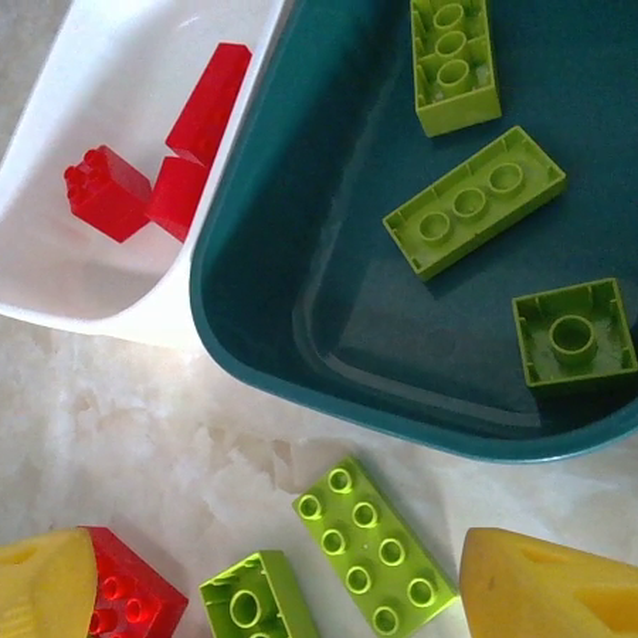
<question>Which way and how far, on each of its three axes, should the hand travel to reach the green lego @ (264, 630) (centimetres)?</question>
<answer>left: 0.4 centimetres, down: 11.0 centimetres, forward: 6.9 centimetres</answer>
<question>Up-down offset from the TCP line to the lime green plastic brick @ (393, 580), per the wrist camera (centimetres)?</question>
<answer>down: 8.7 centimetres</answer>
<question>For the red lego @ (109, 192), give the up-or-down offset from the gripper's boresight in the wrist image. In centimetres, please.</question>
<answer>up: 1.7 centimetres</answer>
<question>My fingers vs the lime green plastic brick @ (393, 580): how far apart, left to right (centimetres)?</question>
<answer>right: 4.1 centimetres</answer>
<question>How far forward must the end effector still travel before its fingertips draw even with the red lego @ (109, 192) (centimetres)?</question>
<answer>about 23.9 centimetres</answer>
